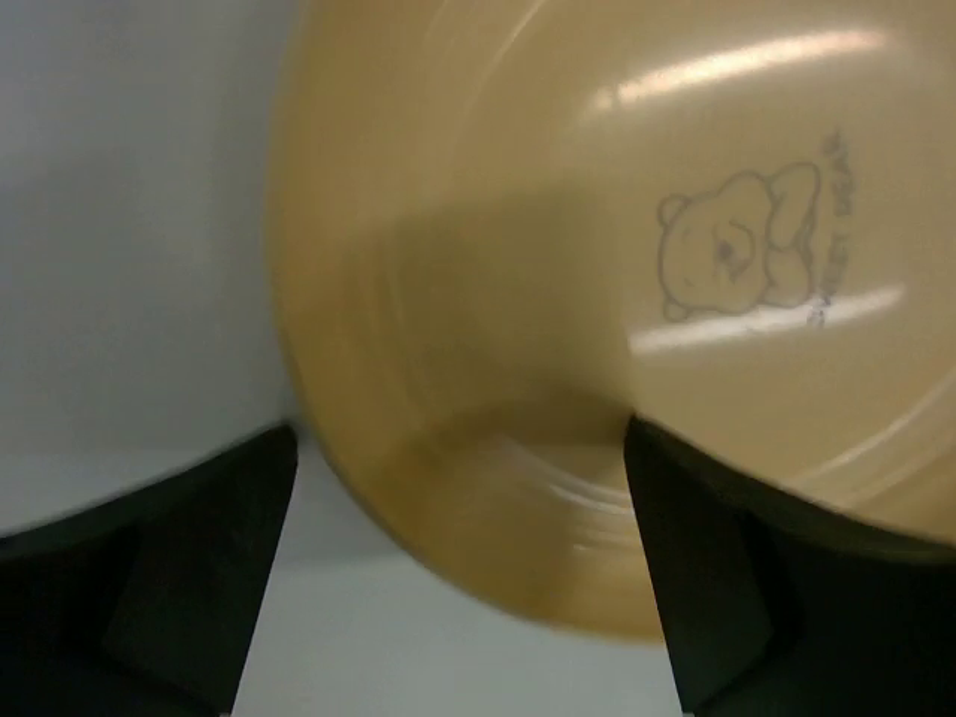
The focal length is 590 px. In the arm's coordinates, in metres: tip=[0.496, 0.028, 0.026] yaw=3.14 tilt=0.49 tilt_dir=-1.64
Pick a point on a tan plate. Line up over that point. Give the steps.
Tan plate: at (562, 215)
Going straight down, the gripper lands at: (457, 432)
Gap right in the picture: about 0.023 m
Gap up in the picture: about 0.055 m
Picture right, in the arm's axes = (cos(yaw), sin(yaw)) = (cos(3.14), sin(3.14)) = (-1.000, 0.002)
Picture up, in the arm's axes = (-sin(yaw), cos(yaw)) = (-0.002, -1.000)
Move = gap right * picture right + gap up * picture up = 0.023 * (-1.000, 0.002) + 0.055 * (-0.002, -1.000) = (-0.023, -0.055) m
Target = tip + move = (0.496, 0.028) + (-0.023, -0.055) = (0.473, -0.027) m
Distance to move = sqrt((-0.023)^2 + (-0.055)^2) = 0.060 m
Lined up already (within 0.02 m)? 0.060 >= 0.02, so no
